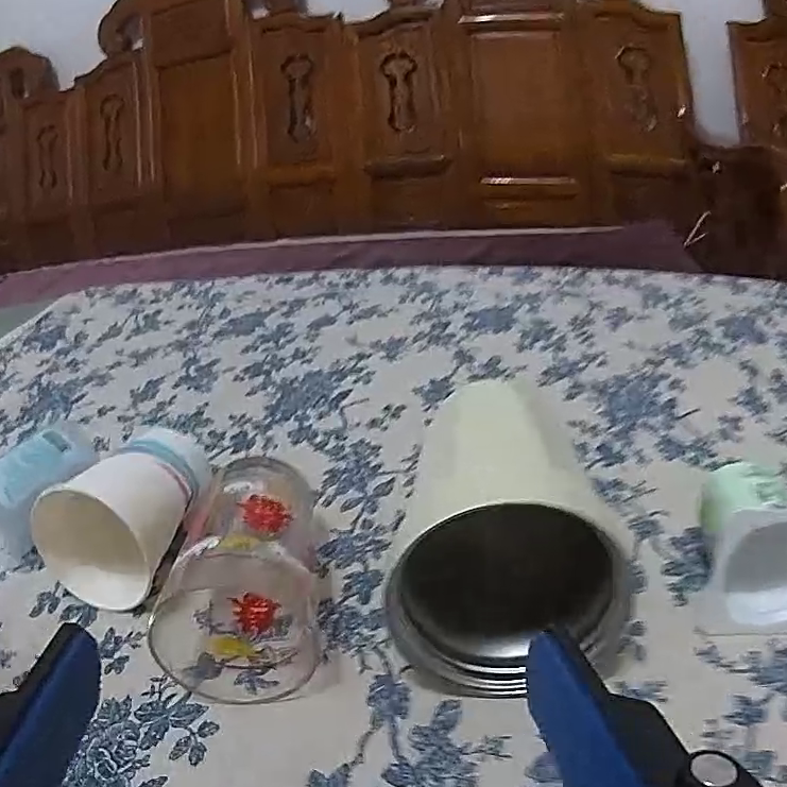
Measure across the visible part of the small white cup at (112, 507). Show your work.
Actual size ≈ 9.7 cm
Opposite edges: (69, 590), (154, 428)
Size in pixels = √((154 - 69)² + (590 - 428)²) = 183 px
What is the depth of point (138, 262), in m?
1.369
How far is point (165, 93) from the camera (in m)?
1.321
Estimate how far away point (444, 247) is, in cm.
108.4
